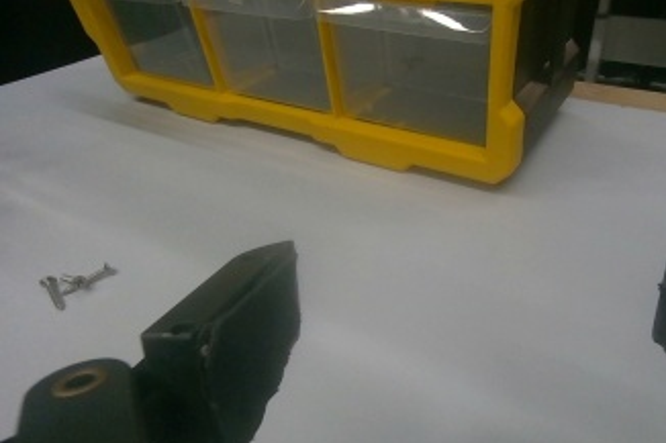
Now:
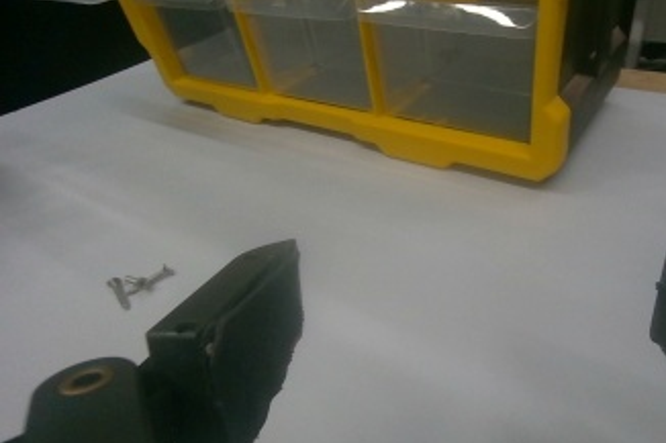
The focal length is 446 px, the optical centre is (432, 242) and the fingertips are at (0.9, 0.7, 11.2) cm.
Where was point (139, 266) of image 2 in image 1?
[77, 265]
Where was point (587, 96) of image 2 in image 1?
[541, 103]
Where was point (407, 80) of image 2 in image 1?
[367, 83]
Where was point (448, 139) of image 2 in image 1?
[407, 142]
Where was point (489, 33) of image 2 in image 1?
[445, 37]
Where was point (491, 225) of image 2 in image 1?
[448, 226]
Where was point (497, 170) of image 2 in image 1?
[454, 173]
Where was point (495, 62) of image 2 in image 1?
[456, 70]
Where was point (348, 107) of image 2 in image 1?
[306, 107]
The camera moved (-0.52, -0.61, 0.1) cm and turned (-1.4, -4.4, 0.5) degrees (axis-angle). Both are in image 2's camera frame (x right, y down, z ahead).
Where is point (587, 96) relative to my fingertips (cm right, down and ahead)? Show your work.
Match in image 1: (541, 103)
Lens distortion: small
With the camera's turn undone = (541, 103) rotated by (1.4, 4.4, -0.5) degrees = (578, 87)
Disparity in x = 578 - 587 = -9 px, too small to triangulate
Depth ≈ 27.6 cm
Right of the camera = (x - centre x) · depth / focal length = (587 - 432) · 27.6 / 446 = 9.6 cm
Down from the camera = (y - centre y) · depth / focal length = (96 - 242) · 27.6 / 446 = -9.0 cm
From the fingertips = (right, down, depth) - fingertips = (9.6, -9.0, 27.6) - (0.9, 0.7, 11.2) = (8.7, -9.7, 16.4) cm
Between the fingers? no
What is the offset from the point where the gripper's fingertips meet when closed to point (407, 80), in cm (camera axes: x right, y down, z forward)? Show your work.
Match in image 1: (367, 83)
Lens distortion: small
With the camera's turn undone = (367, 83) rotated by (1.4, 4.4, -0.5) degrees = (400, 72)
Disparity in y = 72 - 80 = -8 px, too small to triangulate
Depth ≈ 29.1 cm
Right of the camera = (x - centre x) · depth / focal length = (407 - 432) · 29.1 / 446 = -1.6 cm
Down from the camera = (y - centre y) · depth / focal length = (80 - 242) · 29.1 / 446 = -10.6 cm
From the fingertips = (right, down, depth) - fingertips = (-1.6, -10.6, 29.1) - (0.9, 0.7, 11.2) = (-2.5, -11.3, 17.9) cm
Between the fingers? no
